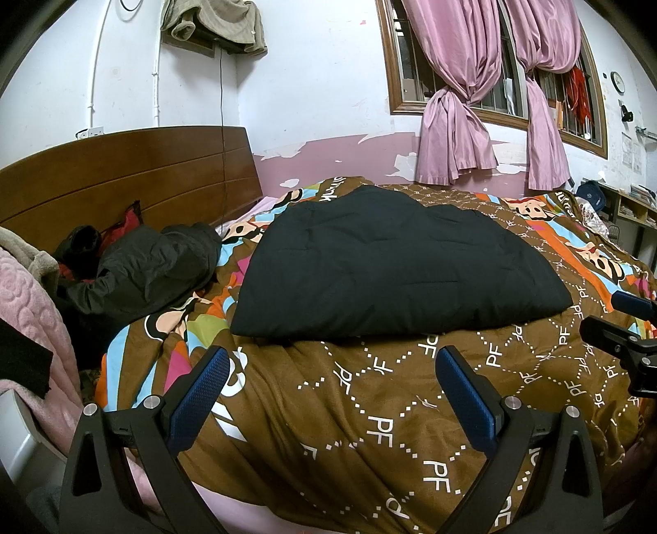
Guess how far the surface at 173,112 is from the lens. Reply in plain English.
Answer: The surface at 173,112 sits about 76.9 cm away.
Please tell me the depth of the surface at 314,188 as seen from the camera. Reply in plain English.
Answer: The camera is 118.7 cm from the surface at 314,188.
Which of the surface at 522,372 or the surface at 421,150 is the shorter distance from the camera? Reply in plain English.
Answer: Pretty sure it's the surface at 522,372.
